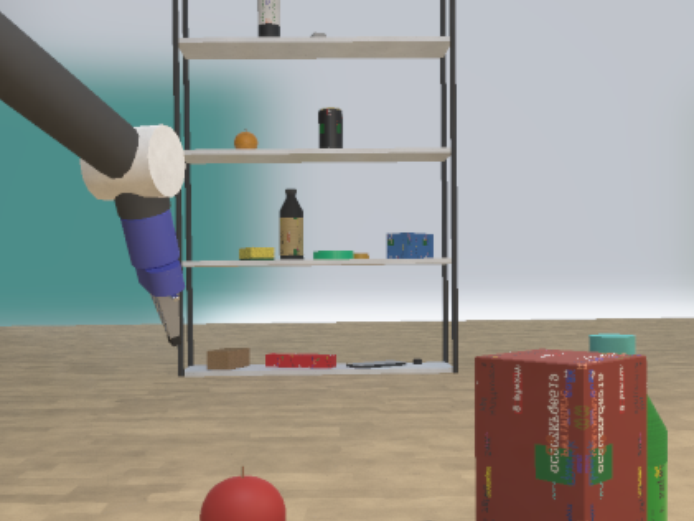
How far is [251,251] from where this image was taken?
212.6cm

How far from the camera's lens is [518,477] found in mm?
447

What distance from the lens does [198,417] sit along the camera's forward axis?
1.44 meters

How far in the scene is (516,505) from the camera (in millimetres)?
448

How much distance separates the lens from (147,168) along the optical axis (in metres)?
1.07

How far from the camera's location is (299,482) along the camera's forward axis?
0.96 metres

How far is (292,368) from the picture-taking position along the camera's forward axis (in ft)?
7.06

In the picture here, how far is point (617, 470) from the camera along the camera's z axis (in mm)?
442

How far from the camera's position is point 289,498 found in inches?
35.06
